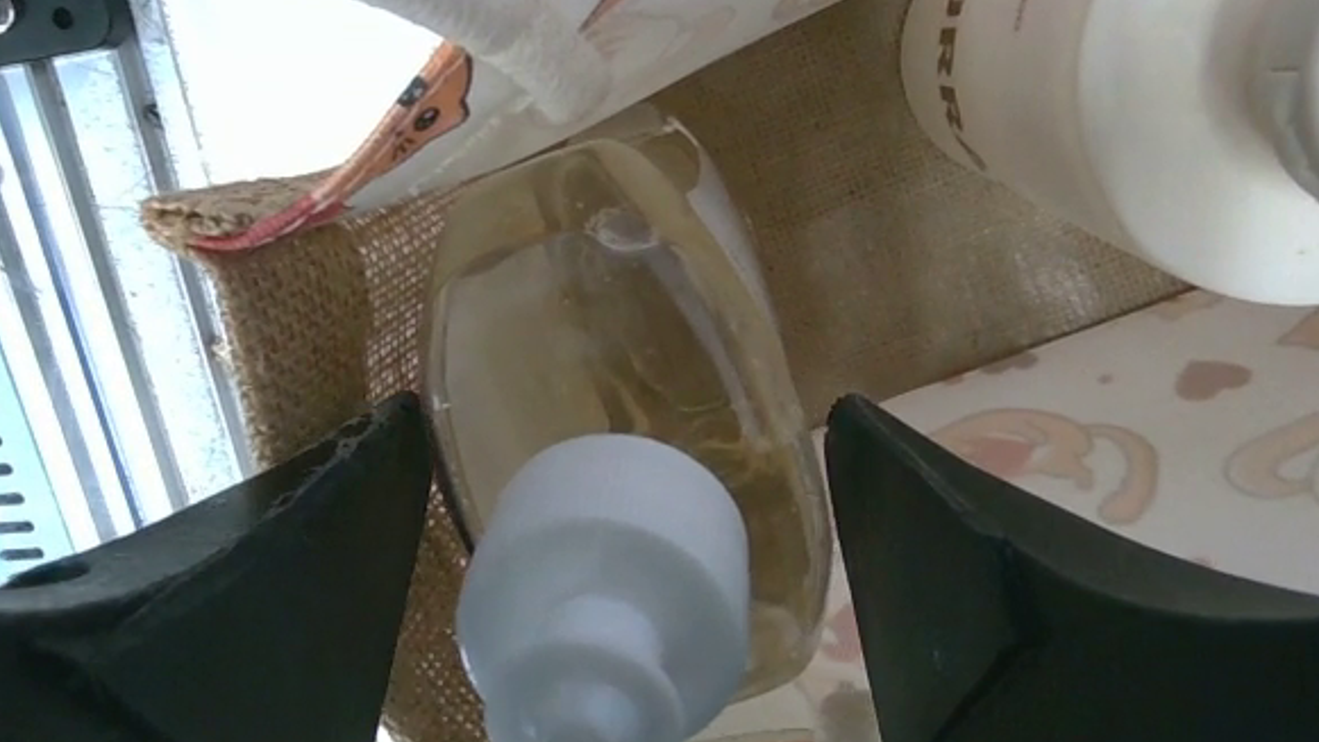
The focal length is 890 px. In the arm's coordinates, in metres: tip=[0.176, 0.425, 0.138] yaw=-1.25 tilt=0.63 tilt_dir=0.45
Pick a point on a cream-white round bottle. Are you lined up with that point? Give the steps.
Cream-white round bottle: at (1129, 51)
Spot straight below the gripper: (628, 410)
Error right in the image ≈ 0.066 m
Error up in the image ≈ 0.058 m
Image right, in the arm's axes = (cos(yaw), sin(yaw)) = (cos(-1.25), sin(-1.25)) = (0.315, -0.949)
Image up, in the arm's axes = (-sin(yaw), cos(yaw)) = (0.949, 0.315)
Move = error right * image right + error up * image up = 0.066 * (0.315, -0.949) + 0.058 * (0.949, 0.315) = (0.076, -0.044) m
Goal = tip + move = (0.176, 0.425) + (0.076, -0.044) = (0.252, 0.381) m
Distance to move = sqrt(0.076^2 + (-0.044)^2) = 0.088 m
Lined up (within 0.02 m)? 0.088 >= 0.02, so no
